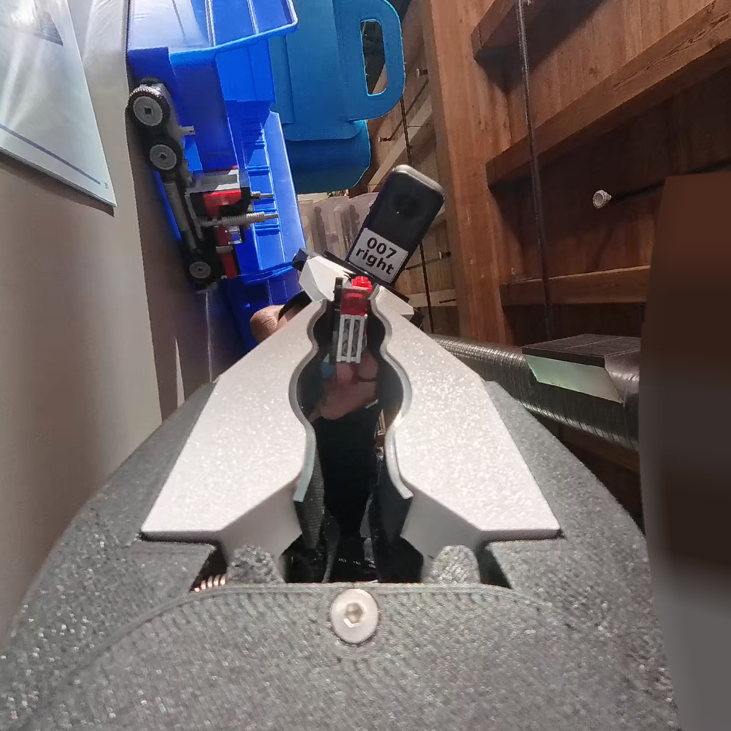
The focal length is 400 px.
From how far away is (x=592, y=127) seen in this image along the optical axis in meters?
2.746

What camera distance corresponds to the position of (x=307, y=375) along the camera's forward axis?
10.0 centimetres

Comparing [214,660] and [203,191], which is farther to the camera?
[203,191]

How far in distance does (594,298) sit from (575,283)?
23.2cm

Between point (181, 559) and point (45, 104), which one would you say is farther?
point (45, 104)

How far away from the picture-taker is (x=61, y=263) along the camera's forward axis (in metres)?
0.119

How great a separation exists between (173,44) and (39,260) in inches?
7.91

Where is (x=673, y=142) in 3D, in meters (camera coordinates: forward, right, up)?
(2.509, 1.928, 1.413)

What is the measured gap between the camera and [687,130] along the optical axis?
2.410 meters

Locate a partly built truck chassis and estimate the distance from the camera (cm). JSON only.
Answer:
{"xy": [191, 200], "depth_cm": 25.3}

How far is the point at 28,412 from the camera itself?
0.095 metres

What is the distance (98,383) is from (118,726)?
11.4 cm

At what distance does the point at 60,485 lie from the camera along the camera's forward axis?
103mm

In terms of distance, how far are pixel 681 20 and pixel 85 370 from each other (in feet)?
11.623

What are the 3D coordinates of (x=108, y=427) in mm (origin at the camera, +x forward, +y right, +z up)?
(134, -88, -21)

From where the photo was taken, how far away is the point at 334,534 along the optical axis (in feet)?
1.058

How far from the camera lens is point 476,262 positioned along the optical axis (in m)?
4.129

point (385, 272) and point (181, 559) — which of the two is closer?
point (181, 559)
